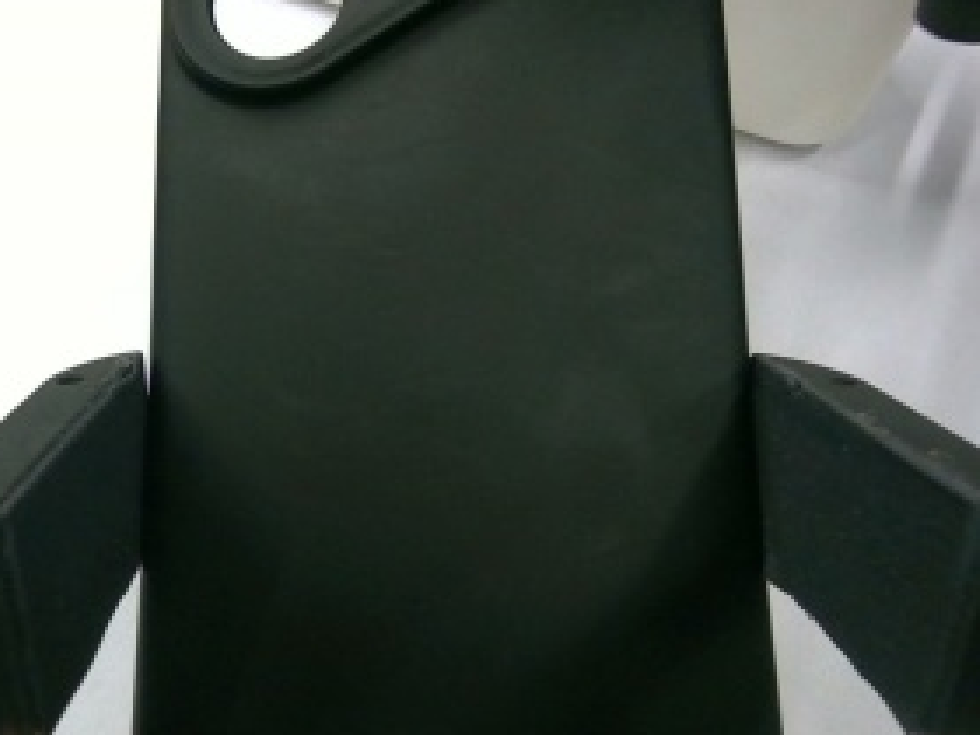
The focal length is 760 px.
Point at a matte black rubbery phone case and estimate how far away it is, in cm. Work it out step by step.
Location: (456, 547)
Edges: (155, 343), (743, 343)
Span in pixels = 743 - 155 = 588 px
Physical span ≈ 6.8 cm
Depth = focal length × physical span / span in pixels = 760 × 6.8 / 588 = 8.8 cm
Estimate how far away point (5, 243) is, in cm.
24.8
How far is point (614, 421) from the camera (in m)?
0.09
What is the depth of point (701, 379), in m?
0.09
